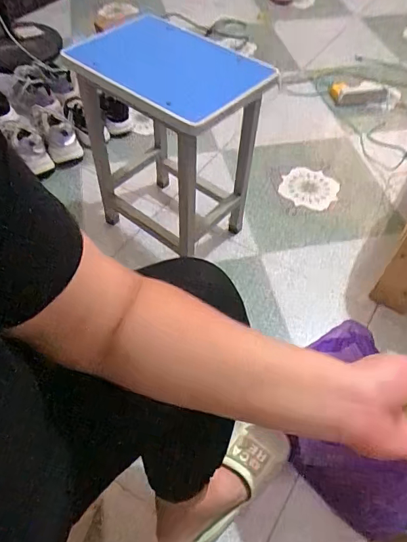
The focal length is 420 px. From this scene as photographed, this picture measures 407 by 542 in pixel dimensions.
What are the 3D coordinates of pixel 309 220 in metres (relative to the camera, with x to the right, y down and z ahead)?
(0.291, -0.140, 1.163)

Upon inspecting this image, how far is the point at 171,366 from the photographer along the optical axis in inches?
13.51

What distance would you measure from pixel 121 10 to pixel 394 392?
228.9 centimetres

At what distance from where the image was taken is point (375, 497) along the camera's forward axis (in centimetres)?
68.7

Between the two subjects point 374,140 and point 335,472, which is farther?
point 374,140

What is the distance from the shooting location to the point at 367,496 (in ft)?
2.273

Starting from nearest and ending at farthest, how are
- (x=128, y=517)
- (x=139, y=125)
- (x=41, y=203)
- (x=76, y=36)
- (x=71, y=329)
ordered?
(x=41, y=203), (x=71, y=329), (x=128, y=517), (x=139, y=125), (x=76, y=36)

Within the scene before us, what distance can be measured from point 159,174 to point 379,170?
2.164ft

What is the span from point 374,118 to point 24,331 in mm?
1460

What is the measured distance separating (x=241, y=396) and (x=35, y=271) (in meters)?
0.185

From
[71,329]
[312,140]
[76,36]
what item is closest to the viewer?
[71,329]

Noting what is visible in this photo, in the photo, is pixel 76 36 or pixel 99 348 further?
pixel 76 36

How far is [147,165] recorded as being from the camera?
1200 millimetres

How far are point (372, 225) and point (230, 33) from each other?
128.9 cm

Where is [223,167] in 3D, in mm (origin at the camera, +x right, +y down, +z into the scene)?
(64, -330, 1355)

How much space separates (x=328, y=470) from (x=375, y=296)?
0.429 m

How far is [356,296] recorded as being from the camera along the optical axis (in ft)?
3.261

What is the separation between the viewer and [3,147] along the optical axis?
28.8 cm

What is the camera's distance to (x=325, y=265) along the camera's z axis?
1037 mm

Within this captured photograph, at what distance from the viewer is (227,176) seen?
137.5 centimetres

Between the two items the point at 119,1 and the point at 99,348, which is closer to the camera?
the point at 99,348

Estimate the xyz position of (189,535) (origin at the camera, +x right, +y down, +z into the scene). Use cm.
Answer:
(-2.1, 39.1, 62.6)

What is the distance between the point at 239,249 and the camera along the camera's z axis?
108.5cm
